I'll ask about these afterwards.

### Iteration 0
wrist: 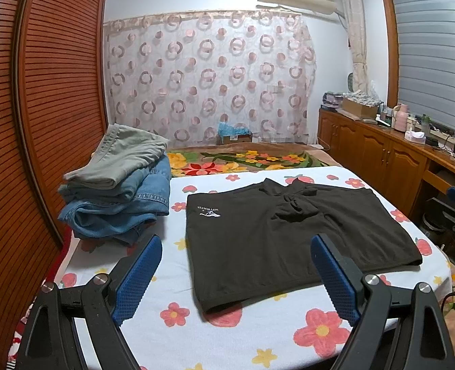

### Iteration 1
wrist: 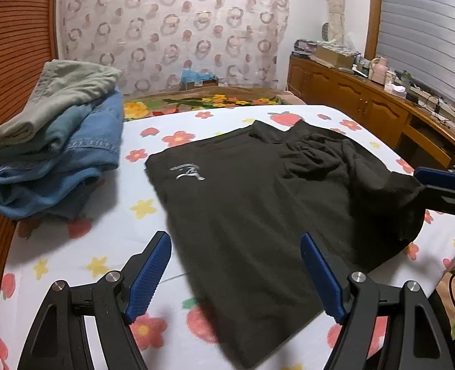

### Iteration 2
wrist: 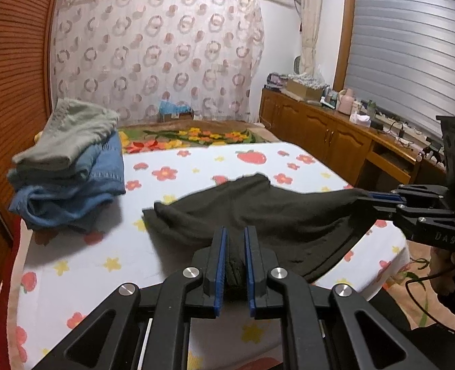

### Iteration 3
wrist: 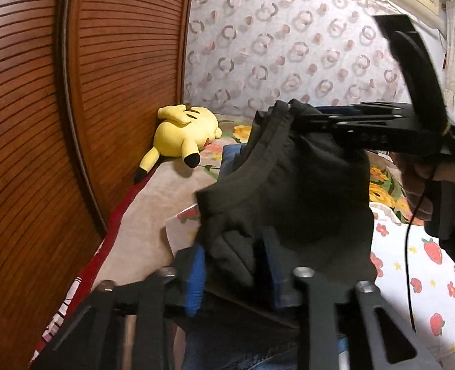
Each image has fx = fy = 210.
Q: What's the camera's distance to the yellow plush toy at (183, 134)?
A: Approx. 0.801 metres
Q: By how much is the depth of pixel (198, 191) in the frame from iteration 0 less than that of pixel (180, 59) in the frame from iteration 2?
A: 1.312 metres
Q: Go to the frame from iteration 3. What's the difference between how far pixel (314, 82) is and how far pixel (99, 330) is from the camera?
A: Approx. 1.610 metres
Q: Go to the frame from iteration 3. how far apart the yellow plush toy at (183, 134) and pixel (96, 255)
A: Approx. 0.549 metres
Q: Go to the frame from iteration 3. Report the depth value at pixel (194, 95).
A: Approx. 1.970 metres
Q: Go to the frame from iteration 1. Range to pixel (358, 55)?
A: Approx. 1.401 metres
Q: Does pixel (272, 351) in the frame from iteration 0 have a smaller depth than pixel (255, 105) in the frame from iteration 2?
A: Yes
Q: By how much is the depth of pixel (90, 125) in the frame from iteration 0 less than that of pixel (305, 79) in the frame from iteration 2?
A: 0.904 metres
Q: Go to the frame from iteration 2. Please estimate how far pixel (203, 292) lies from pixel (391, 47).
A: Approx. 2.165 metres
